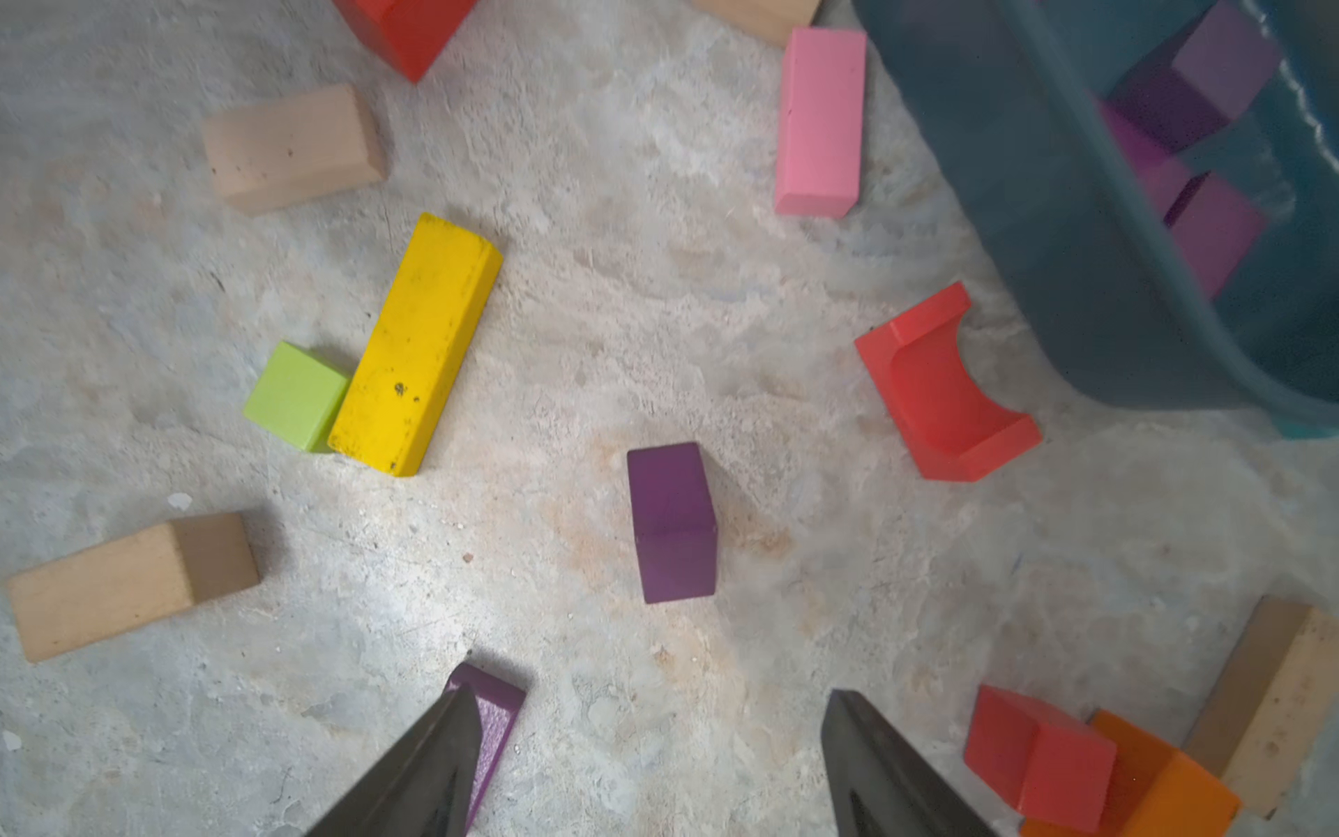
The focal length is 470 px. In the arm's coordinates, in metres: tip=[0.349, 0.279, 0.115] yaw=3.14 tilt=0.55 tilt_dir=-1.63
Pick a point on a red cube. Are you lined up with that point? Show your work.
Red cube: pixel (1039, 757)
Going straight down, the gripper lands at: (646, 596)
Offset right in the image ≈ 0.137 m
Offset up in the image ≈ -0.046 m
Image right, in the arm's axes = (cos(yaw), sin(yaw)) = (cos(3.14), sin(3.14)) = (-1.000, 0.002)
Image up, in the arm's axes = (-sin(yaw), cos(yaw)) = (-0.002, -1.000)
Move = offset right * image right + offset up * image up = 0.137 * (-1.000, 0.002) + (-0.046) * (-0.002, -1.000) = (-0.137, 0.046) m
Target = tip + move = (0.349, 0.279) + (-0.137, 0.046) = (0.212, 0.325) m
Length of the move = sqrt((-0.137)^2 + 0.046^2) = 0.145 m
Lined up (within 0.02 m)? 0.145 >= 0.02, so no
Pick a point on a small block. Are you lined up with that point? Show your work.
Small block: pixel (825, 54)
Going straight down, the gripper lands at: (646, 596)
Offset right in the image ≈ 0.068 m
Offset up in the image ≈ 0.196 m
Image right, in the arm's axes = (cos(yaw), sin(yaw)) = (cos(3.14), sin(3.14)) = (-1.000, 0.002)
Image up, in the arm's axes = (-sin(yaw), cos(yaw)) = (-0.002, -1.000)
Move = offset right * image right + offset up * image up = 0.068 * (-1.000, 0.002) + 0.196 * (-0.002, -1.000) = (-0.068, -0.196) m
Target = tip + move = (0.349, 0.279) + (-0.068, -0.196) = (0.281, 0.083) m
Length of the move = sqrt((-0.068)^2 + (-0.196)^2) = 0.207 m
Lined up (within 0.02 m)? 0.207 >= 0.02, so no
